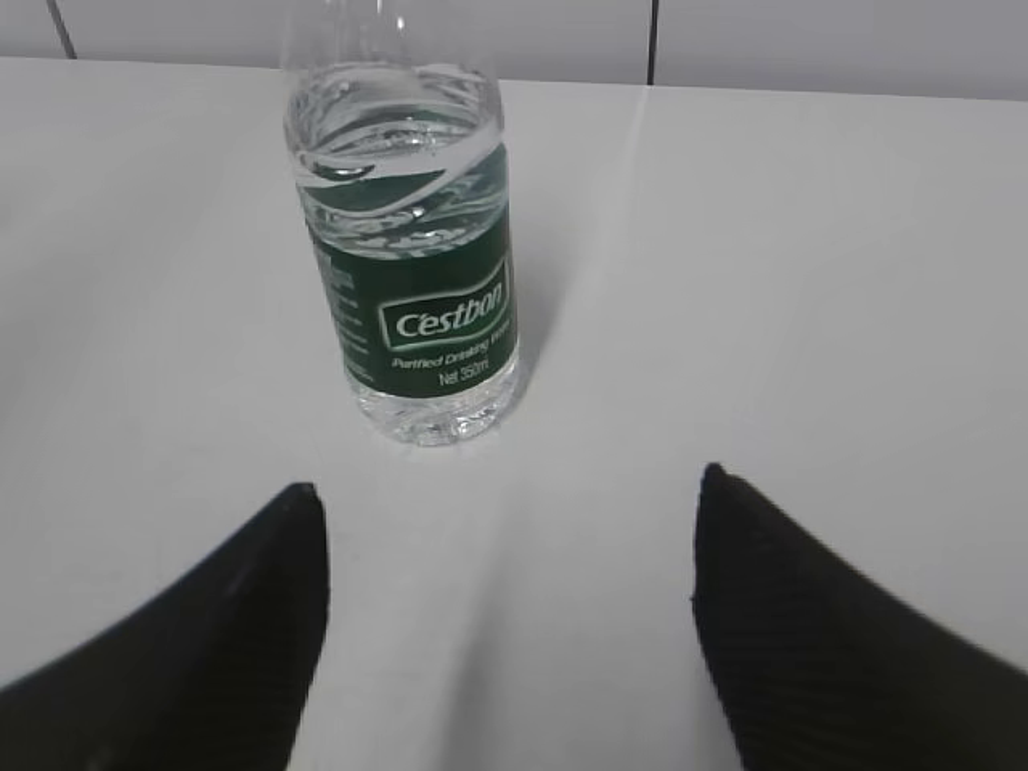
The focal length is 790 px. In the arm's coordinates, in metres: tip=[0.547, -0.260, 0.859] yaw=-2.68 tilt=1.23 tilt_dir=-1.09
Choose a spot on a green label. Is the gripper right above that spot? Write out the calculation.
Green label: pixel (426, 325)
Spot straight below the gripper: (521, 762)
Gap right in the picture ≈ -0.024 m
Gap up in the picture ≈ 0.101 m
Picture right, in the arm's axes = (cos(yaw), sin(yaw)) = (cos(-2.68), sin(-2.68)) = (-0.895, -0.445)
Picture up, in the arm's axes = (-sin(yaw), cos(yaw)) = (0.445, -0.895)
Move = gap right × picture right + gap up × picture up = -0.024 × (-0.895, -0.445) + 0.101 × (0.445, -0.895) = (0.066, -0.080) m
Goal = tip + move = (0.547, -0.260) + (0.066, -0.080) = (0.613, -0.340) m
Distance to move = √(0.066² + (-0.080)²) = 0.104 m
Lined up (within 0.02 m)? 0.104 ≥ 0.02, so no
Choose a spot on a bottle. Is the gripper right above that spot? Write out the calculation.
Bottle: pixel (394, 113)
Spot straight below the gripper: (521, 762)
Gap right in the picture ≈ -0.028 m
Gap up in the picture ≈ 0.120 m
Picture right, in the arm's axes = (cos(yaw), sin(yaw)) = (cos(-2.68), sin(-2.68)) = (-0.895, -0.445)
Picture up, in the arm's axes = (-sin(yaw), cos(yaw)) = (0.445, -0.895)
Move = gap right × picture right + gap up × picture up = -0.028 × (-0.895, -0.445) + 0.120 × (0.445, -0.895) = (0.078, -0.095) m
Goal = tip + move = (0.547, -0.260) + (0.078, -0.095) = (0.625, -0.355) m
Distance to move = √(0.078² + (-0.095)²) = 0.123 m
Lined up (within 0.02 m)? 0.123 ≥ 0.02, so no
